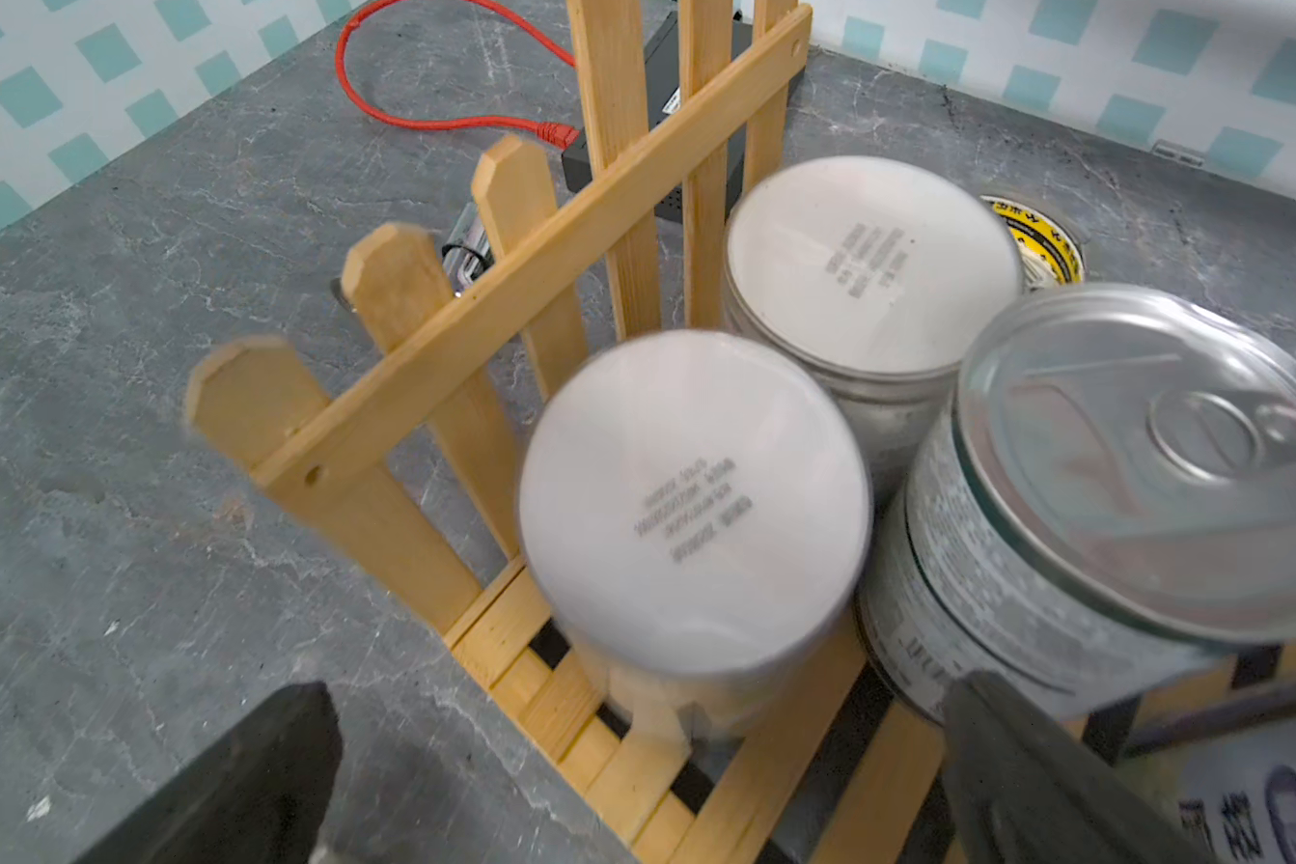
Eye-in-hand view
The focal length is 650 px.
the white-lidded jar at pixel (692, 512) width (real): 8 cm
